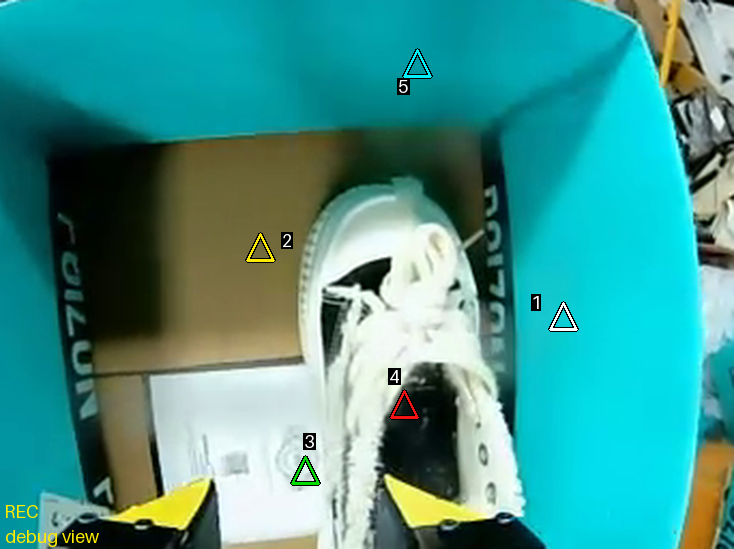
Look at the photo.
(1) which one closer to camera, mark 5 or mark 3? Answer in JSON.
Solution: {"result": "mark 5"}
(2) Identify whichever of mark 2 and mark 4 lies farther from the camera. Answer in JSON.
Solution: {"result": "mark 2"}
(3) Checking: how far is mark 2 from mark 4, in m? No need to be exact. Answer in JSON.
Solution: {"result_m": 0.12}
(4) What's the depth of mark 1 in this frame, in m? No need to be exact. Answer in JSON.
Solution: {"result_m": 0.22}
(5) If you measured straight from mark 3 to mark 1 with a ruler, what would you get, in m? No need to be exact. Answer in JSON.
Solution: {"result_m": 0.17}
